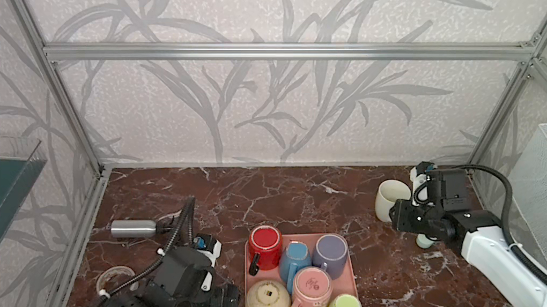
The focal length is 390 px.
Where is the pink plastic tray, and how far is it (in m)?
(345, 284), 0.982 m
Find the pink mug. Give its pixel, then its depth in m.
(312, 283), 0.854 m
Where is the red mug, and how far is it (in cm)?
(265, 240), 96.1 cm
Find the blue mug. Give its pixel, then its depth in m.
(296, 254), 0.910 m
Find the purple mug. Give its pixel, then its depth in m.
(331, 249), 0.946 m
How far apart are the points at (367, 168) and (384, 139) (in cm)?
10.4
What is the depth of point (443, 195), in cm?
69.1
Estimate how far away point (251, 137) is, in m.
1.204
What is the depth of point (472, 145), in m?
1.226
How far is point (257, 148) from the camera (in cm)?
123.4
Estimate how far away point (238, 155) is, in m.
1.256
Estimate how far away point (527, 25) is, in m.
0.941
